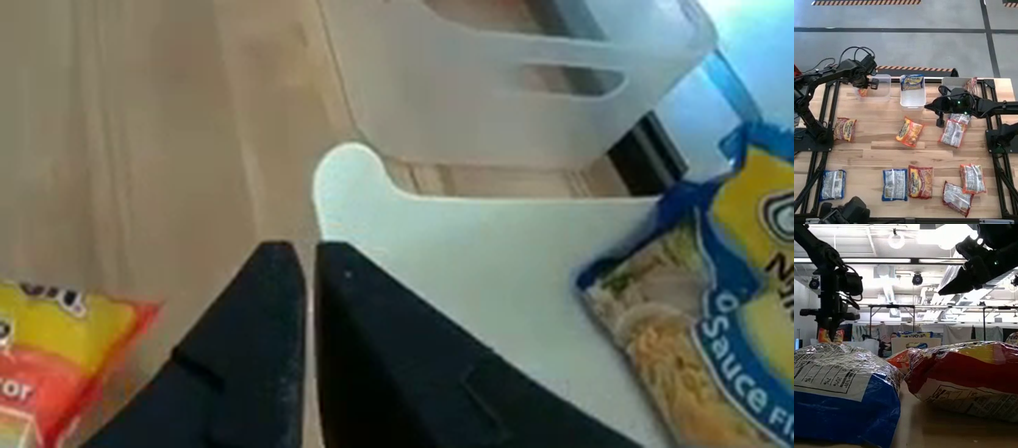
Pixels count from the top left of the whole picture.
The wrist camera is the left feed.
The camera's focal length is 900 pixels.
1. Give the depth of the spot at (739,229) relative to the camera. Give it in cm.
Approximately 32.5 centimetres
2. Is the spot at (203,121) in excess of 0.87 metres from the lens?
No
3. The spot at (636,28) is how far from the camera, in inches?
Approximately 17.0 inches
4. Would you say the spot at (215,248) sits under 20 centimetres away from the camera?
No
